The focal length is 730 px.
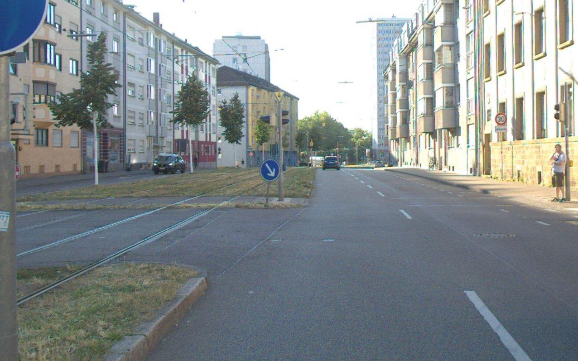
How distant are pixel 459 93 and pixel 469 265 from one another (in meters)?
40.9

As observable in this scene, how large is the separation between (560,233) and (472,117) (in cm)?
3121

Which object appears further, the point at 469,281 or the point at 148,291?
the point at 469,281

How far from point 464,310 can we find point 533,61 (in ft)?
87.2

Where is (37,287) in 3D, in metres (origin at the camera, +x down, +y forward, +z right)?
(1.15, 8.64, -2.85)

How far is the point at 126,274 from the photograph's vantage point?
28.5 ft

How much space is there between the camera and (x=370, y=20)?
38.8m

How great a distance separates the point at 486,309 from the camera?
7.18m

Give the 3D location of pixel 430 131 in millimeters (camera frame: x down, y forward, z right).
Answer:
(-3848, 59257, 11592)

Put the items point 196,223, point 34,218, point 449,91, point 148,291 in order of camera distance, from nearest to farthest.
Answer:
point 148,291, point 196,223, point 34,218, point 449,91

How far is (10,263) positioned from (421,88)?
175 ft

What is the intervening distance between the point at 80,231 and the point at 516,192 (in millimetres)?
18069

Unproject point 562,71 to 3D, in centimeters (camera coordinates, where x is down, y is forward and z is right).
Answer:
(-400, 2755, 1062)

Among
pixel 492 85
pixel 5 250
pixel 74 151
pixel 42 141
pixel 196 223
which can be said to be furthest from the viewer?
pixel 74 151

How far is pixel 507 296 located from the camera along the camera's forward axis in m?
7.79

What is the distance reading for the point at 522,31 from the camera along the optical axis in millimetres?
32691

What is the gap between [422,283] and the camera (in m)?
8.54

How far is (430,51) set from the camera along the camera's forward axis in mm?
59033

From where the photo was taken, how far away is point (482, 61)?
41.1 metres

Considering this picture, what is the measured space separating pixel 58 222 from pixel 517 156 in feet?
76.5

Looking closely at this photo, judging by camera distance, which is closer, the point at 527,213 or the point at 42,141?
the point at 527,213

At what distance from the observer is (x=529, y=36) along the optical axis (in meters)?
31.7

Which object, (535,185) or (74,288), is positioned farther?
(535,185)
